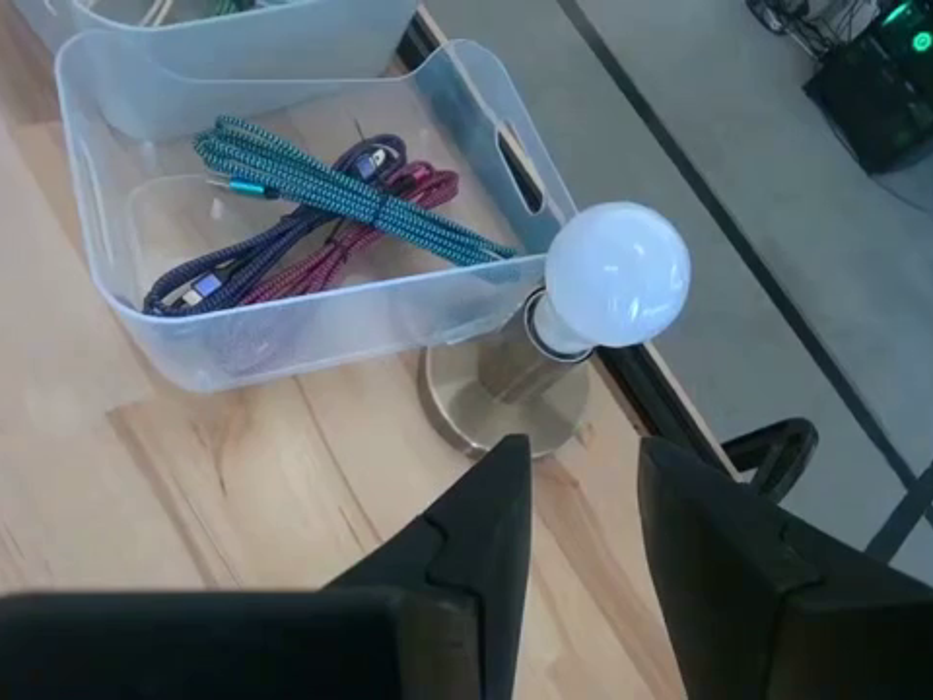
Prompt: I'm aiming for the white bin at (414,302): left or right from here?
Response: left

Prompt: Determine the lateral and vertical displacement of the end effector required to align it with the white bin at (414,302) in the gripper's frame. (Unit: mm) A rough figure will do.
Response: 60 to the left, 20 down

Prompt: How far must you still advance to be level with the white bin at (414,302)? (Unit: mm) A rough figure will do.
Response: 168

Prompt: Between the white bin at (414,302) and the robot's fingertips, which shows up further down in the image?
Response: the robot's fingertips

